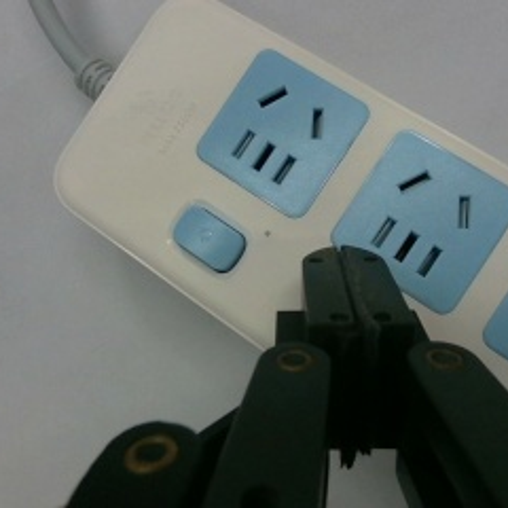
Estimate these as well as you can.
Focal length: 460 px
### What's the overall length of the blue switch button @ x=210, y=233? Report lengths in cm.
About 1.8 cm, I think.

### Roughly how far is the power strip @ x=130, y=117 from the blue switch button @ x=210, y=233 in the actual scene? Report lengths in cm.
About 4.0 cm.

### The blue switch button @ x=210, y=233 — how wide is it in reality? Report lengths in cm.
I'd say 1.1 cm.

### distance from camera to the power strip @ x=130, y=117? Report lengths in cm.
12.4 cm, roughly.

